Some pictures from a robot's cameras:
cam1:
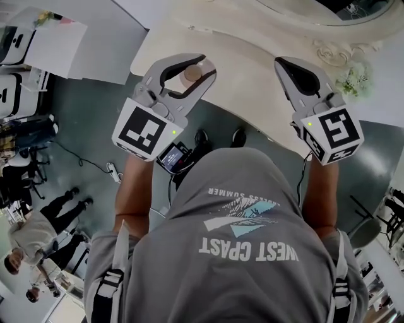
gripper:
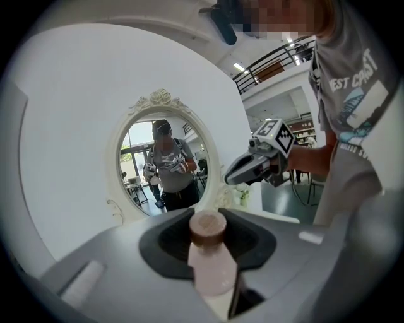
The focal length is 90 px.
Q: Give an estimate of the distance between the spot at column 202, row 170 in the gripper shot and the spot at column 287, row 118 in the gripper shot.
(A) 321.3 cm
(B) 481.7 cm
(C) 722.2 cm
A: B
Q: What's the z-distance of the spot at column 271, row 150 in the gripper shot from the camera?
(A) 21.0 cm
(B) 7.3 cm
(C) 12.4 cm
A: A
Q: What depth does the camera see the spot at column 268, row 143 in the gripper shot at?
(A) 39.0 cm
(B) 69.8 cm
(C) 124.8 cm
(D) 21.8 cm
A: D
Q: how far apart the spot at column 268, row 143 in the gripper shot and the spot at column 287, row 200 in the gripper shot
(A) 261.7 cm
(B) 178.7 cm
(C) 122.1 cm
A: A
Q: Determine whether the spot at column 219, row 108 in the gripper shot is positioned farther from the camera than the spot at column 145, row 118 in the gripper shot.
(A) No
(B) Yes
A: B
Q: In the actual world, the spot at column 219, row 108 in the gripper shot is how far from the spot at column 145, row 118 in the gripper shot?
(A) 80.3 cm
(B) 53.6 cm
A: B
